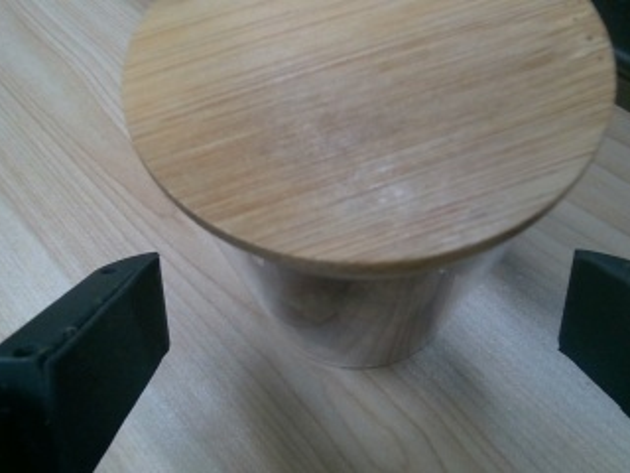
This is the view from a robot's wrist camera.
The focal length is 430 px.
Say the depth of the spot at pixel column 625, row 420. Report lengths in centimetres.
11.2
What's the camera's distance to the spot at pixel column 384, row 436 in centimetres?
11.5
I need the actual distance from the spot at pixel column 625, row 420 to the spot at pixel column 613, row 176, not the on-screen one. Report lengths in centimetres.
7.9
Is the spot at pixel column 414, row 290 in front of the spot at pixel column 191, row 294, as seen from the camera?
Yes.
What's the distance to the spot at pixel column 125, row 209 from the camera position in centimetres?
15.1
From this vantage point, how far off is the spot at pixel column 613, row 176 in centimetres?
14.3
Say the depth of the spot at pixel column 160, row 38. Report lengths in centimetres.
6.3
